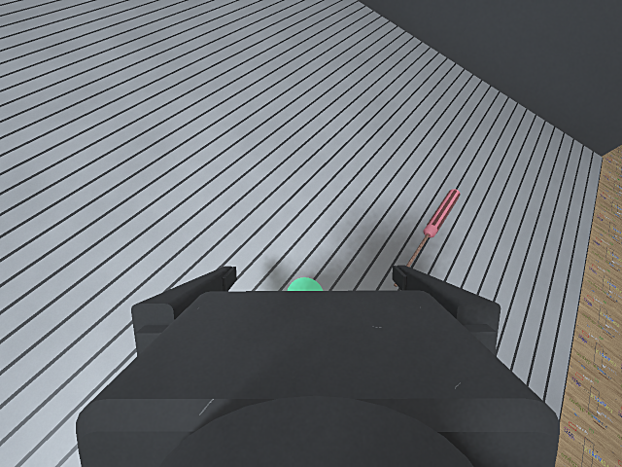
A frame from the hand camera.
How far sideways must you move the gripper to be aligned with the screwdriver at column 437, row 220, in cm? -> Right: 12.8 centimetres.
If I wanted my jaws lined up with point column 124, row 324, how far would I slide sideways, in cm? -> Left: 13.5 centimetres.
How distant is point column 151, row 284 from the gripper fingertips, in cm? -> 13.3 centimetres.
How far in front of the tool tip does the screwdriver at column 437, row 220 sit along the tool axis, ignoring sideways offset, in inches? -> 4.7 inches.
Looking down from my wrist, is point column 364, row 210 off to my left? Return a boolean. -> False
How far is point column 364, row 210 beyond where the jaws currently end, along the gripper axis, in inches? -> 4.8 inches.
